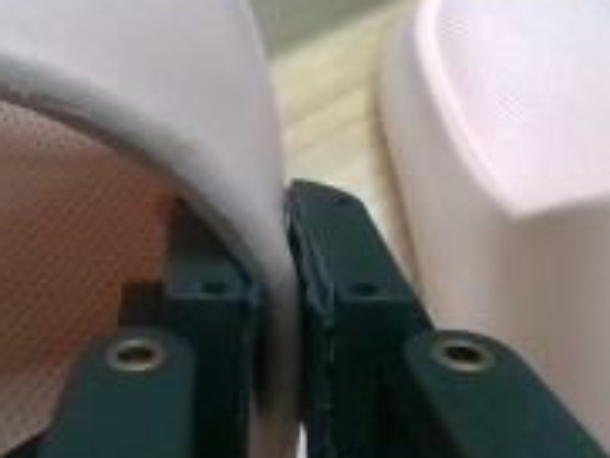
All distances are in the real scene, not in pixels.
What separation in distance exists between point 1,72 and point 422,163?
0.140 metres

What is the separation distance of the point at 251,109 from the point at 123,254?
56 millimetres

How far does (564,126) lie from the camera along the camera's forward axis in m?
0.200

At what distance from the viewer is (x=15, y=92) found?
0.074m

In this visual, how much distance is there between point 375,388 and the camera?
8.2cm

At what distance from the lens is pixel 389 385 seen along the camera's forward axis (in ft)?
0.258

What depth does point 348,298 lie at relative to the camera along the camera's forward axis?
0.080 metres

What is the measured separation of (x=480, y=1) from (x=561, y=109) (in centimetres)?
4.5

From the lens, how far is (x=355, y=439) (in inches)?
3.25

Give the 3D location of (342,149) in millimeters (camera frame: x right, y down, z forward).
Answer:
(10, -24, 224)

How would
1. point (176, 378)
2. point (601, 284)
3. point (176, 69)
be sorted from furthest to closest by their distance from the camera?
point (601, 284)
point (176, 69)
point (176, 378)

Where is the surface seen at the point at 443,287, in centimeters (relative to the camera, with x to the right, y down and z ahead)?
(3.3, 1.4, 18.1)

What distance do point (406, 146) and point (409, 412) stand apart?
0.142 m

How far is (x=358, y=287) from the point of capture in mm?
84

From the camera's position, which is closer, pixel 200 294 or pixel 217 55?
pixel 200 294

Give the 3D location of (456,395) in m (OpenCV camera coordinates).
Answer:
(0.014, 0.016, 0.069)

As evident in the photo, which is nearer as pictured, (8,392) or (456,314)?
(8,392)

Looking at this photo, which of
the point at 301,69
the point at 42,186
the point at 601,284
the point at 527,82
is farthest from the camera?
the point at 301,69

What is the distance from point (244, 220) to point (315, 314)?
0.57 inches

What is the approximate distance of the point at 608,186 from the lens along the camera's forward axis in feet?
0.625

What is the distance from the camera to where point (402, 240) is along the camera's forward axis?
20.8 cm

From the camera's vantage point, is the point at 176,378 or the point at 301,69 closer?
the point at 176,378

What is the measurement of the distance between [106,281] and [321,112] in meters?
0.108
